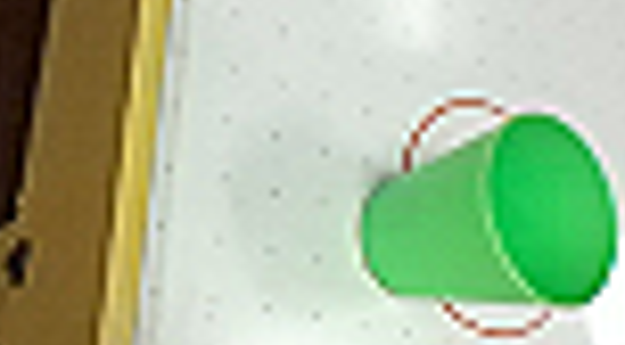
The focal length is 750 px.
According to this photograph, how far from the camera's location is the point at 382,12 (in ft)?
1.323

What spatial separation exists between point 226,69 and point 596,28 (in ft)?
0.941

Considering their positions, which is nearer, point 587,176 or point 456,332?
point 587,176

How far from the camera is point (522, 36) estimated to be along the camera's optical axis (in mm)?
467

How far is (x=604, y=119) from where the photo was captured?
0.495 m

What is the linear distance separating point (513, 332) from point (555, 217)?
8.2 centimetres

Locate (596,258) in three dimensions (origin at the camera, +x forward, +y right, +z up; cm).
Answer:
(33.0, 11.8, -3.7)

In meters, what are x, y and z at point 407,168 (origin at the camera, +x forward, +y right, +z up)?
(0.389, 0.047, 0.002)

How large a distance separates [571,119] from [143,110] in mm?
293

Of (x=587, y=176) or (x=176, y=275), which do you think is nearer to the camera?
(x=176, y=275)

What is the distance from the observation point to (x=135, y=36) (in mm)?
291

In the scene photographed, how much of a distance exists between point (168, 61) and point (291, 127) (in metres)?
0.067

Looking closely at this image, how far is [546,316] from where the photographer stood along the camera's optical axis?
16.64 inches

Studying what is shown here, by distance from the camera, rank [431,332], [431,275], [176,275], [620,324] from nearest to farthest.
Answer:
1. [176,275]
2. [431,275]
3. [431,332]
4. [620,324]

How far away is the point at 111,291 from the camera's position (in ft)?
0.848

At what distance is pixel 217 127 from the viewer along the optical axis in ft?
1.070

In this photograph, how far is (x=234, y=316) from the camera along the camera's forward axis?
0.310 m
